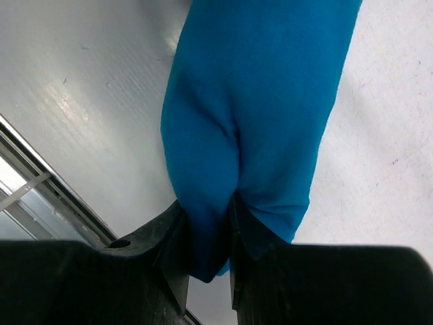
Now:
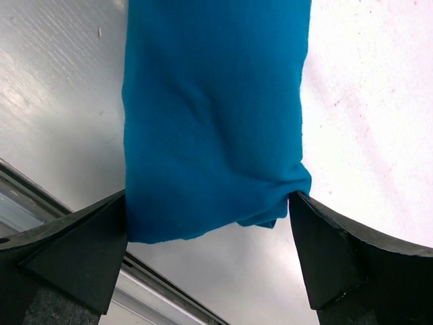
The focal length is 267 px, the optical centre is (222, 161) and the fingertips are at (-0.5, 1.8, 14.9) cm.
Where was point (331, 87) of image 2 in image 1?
[389, 145]
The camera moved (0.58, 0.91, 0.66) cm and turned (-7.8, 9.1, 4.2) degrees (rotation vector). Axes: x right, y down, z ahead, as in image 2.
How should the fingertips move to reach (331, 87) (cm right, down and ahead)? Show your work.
Match in image 1: (389, 145)
Lens distortion: small
Corrected for the turn = (389, 145) rotated by (7.8, -9.1, -4.2) degrees = (335, 101)
Disparity in y = 101 - 87 = 14 px
Pixels from centre = 101 - 161 = -60 px
Depth = (focal length * move down - pixels from centre * move ahead) / disparity = (267 * 0.91 - (-60) * 0.66) / 14 = (242.97 - (-39.6)) / 14 = 282.57 / 14 = 20.2 cm
Right of the camera ≈ 8.4 cm
Down from the camera ≈ -5.6 cm
Offset = (right, down, depth) - fingertips = (8.4, -5.6, 20.2) - (-0.5, 1.8, 14.9) = (8.9, -7.4, 5.3) cm
Between the fingers? no
